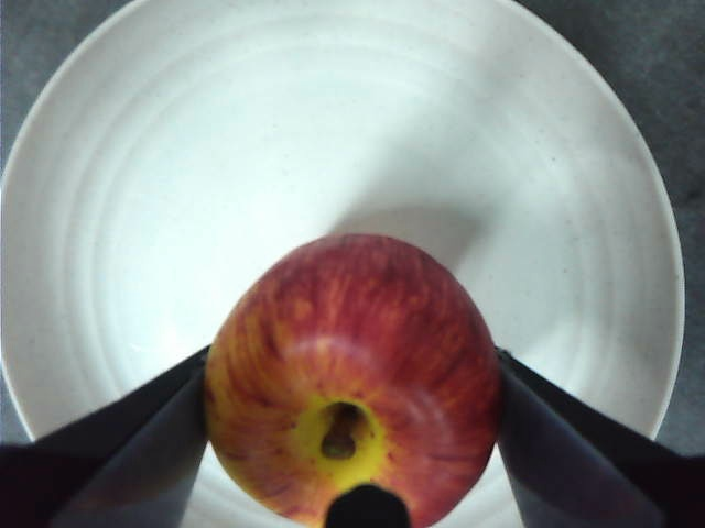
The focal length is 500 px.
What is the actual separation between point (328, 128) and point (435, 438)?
0.322ft

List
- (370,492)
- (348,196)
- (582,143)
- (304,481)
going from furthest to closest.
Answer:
(348,196) → (582,143) → (304,481) → (370,492)

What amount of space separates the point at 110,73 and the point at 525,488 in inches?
6.02

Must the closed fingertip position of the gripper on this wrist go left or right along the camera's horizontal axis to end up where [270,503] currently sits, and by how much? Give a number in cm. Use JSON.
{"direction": "left", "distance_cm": 1.9}

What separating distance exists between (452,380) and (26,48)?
17.4cm

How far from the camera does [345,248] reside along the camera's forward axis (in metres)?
0.107

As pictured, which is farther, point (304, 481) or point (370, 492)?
point (304, 481)

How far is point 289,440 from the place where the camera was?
0.101m

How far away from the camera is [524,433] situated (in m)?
0.109

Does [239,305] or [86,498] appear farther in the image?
[239,305]

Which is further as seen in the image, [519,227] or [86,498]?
[519,227]

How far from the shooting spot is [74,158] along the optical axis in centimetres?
15.0

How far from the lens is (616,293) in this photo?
0.488 feet

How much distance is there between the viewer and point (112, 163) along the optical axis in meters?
0.154

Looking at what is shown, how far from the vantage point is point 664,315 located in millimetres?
138

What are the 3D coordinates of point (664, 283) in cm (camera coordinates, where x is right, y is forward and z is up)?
(8.3, 13.7, -0.6)

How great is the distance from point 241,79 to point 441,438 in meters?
0.115

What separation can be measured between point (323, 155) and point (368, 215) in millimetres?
24

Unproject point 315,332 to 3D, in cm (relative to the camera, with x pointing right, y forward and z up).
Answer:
(-0.9, 9.4, -1.3)

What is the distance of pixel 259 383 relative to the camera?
9.6cm

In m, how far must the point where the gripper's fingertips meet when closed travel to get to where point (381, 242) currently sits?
0.039

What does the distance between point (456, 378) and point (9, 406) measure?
0.181 m

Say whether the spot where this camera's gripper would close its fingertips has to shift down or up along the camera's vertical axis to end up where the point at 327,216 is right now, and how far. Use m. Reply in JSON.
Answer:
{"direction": "up", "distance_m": 0.041}

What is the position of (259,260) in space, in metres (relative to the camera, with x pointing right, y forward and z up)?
(-0.034, 0.165, 0.001)

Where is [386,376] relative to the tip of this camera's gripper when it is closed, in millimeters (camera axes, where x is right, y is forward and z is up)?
(5, -41, 4)

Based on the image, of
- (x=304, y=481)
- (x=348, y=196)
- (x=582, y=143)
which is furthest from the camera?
(x=348, y=196)

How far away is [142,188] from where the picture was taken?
15.9 centimetres
